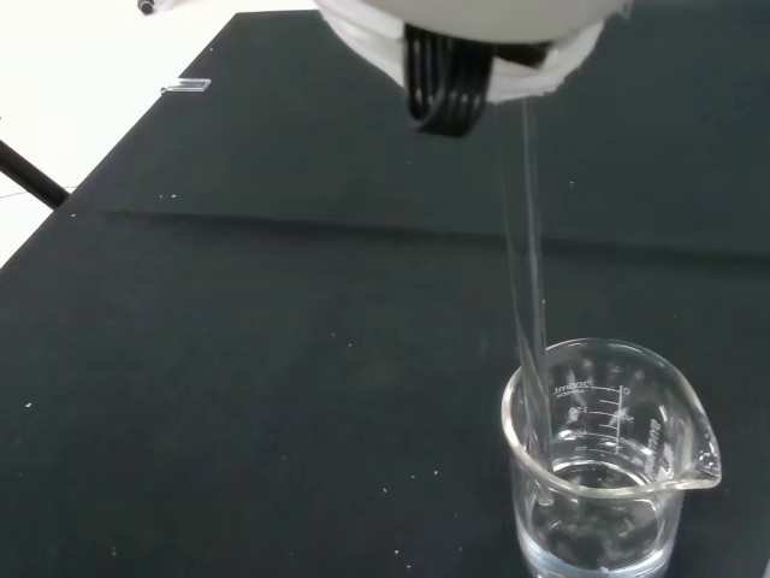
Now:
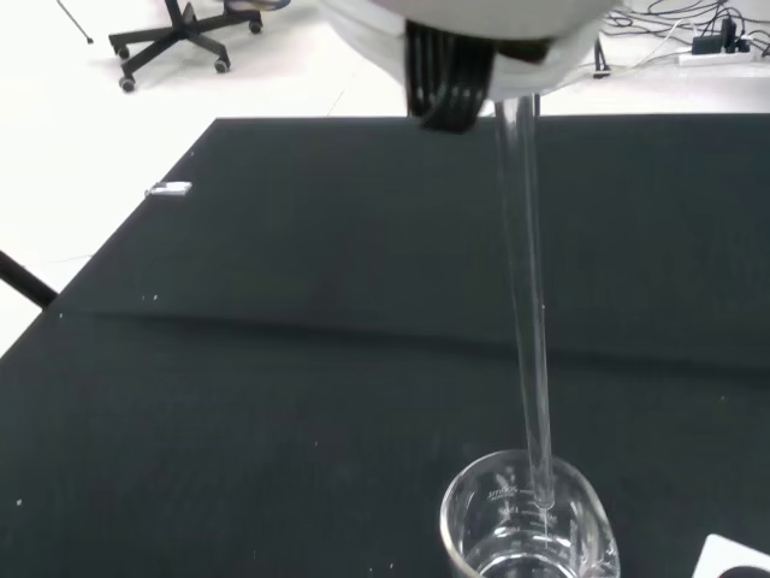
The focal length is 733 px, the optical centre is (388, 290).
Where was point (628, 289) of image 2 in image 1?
[699, 183]
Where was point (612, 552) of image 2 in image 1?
[713, 451]
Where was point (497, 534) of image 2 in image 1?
[562, 436]
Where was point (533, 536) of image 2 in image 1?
[601, 441]
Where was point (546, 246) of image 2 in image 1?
[604, 139]
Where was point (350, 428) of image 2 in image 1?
[388, 330]
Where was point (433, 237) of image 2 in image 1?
[476, 132]
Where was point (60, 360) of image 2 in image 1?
[73, 260]
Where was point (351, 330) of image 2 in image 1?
[387, 229]
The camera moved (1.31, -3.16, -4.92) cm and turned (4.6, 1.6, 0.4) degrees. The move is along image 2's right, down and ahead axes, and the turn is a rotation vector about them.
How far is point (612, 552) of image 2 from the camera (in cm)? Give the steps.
Match in image 1: (713, 451)
Lens distortion: small
With the camera's turn undone = (713, 451) rotated by (-4.6, -1.6, -0.4) degrees = (697, 509)
Parallax in x = 697 − 612 = 85 px
Pixels from centre = 697 − 388 = 309 px
Depth = (focal length × move right − pixels from centre × move ahead) ÷ parallax = (733 × 1.31 − 309 × (-4.92)) ÷ 85 = (960.23 − (-1520.28)) ÷ 85 = 2480.51 ÷ 85 = 29.2 cm
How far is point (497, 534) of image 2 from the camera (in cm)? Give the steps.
Match in image 1: (562, 436)
Lens distortion: small
With the camera's turn undone = (562, 436) rotated by (-4.6, -1.6, -0.4) degrees = (545, 496)
Parallax in x = 545 − 497 = 48 px
Pixels from centre = 545 − 388 = 157 px
Depth = (focal length × move right − pixels from centre × move ahead) ÷ parallax = (733 × 1.31 − 157 × (-4.92)) ÷ 48 = (960.23 − (-772.44)) ÷ 48 = 1732.67 ÷ 48 = 36.1 cm
